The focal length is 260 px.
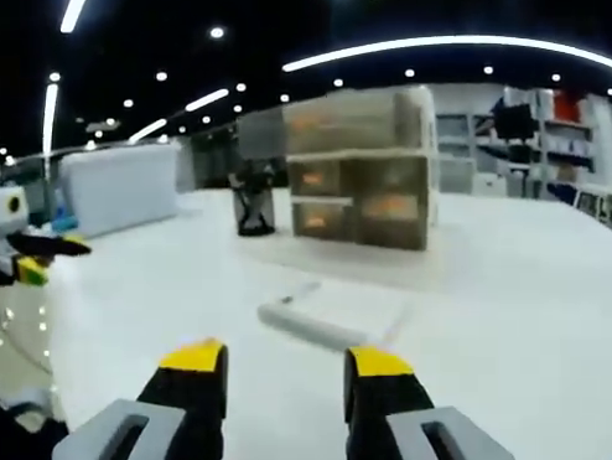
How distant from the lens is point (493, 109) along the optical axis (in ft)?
11.954

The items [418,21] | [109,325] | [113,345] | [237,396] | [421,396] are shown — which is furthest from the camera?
[418,21]

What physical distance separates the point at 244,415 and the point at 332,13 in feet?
11.800

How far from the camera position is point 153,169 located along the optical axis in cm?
69.8

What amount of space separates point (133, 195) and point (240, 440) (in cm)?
76.9

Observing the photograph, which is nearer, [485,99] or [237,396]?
[237,396]

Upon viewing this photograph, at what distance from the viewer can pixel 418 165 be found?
1.034 feet

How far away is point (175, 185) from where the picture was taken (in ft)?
2.596

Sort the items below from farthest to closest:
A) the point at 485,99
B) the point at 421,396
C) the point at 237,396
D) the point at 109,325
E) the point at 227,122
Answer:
the point at 227,122 > the point at 485,99 > the point at 109,325 > the point at 237,396 > the point at 421,396

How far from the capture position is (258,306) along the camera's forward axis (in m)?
0.233

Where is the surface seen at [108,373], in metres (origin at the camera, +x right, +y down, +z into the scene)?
(-0.149, 0.113, 0.136)

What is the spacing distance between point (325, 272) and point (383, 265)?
7.7 cm

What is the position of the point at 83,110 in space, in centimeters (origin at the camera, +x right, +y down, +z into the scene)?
(-456.0, -247.1, 353.8)

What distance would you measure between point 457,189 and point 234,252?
2007 mm

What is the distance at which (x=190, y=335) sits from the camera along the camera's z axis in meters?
0.200

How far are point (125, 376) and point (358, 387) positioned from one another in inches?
6.79

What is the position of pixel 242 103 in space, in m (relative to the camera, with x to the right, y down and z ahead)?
(-1.384, -2.802, 5.213)

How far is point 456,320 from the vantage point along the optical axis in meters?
0.194

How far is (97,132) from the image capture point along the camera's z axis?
4520 millimetres

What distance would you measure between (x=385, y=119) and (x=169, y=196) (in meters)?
0.760

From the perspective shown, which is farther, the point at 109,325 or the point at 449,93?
the point at 449,93

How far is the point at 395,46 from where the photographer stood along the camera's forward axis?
2.845m

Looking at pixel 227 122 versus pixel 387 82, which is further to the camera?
pixel 227 122
